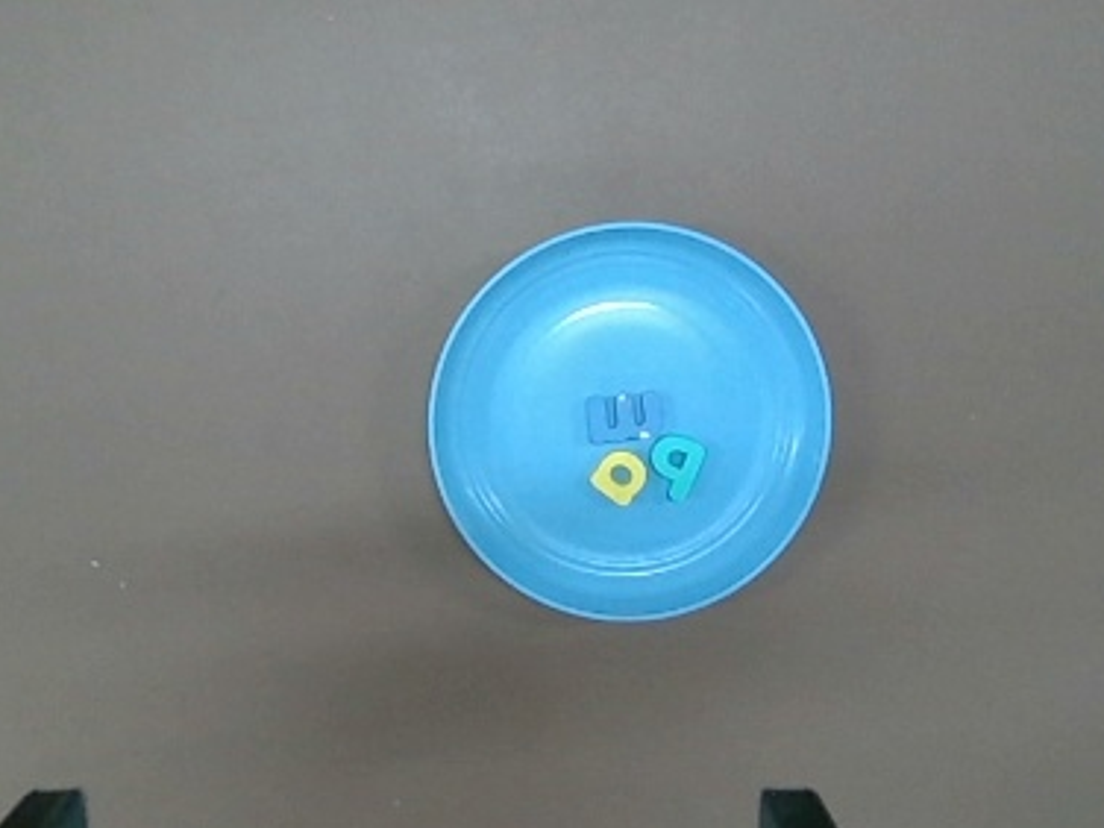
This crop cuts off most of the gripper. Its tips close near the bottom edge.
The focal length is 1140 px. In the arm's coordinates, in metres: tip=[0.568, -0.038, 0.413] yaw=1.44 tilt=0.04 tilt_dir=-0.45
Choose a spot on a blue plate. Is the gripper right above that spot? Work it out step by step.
Blue plate: pixel (629, 386)
Where the gripper would land: (489, 407)
Offset right in the image ≈ 0.071 m
Offset up in the image ≈ 0.008 m
Image right, in the arm's axes = (cos(yaw), sin(yaw)) = (cos(1.44), sin(1.44)) = (0.130, 0.991)
Image up, in the arm's axes = (-sin(yaw), cos(yaw)) = (-0.991, 0.130)
Move = offset right × image right + offset up × image up = 0.071 × (0.130, 0.991) + 0.008 × (-0.991, 0.130) = (0.001, 0.071) m
New position = tip + move = (0.568, -0.038) + (0.001, 0.071) = (0.569, 0.033) m
Distance to move = √(0.001² + 0.071²) = 0.071 m
Lined up (within 0.02 m)? 0.071 ≥ 0.02, so no
